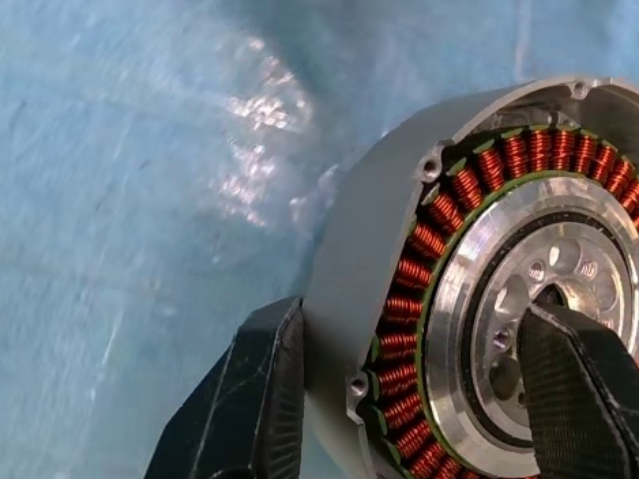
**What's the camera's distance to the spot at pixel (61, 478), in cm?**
About 11.1 centimeters

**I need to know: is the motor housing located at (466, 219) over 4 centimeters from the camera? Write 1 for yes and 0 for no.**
1

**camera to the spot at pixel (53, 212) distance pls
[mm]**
About 110 millimeters

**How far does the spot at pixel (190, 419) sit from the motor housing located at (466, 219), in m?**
About 0.057 meters

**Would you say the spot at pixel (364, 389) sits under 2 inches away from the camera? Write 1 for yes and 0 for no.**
0

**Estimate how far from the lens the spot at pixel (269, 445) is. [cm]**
About 6.5 centimeters

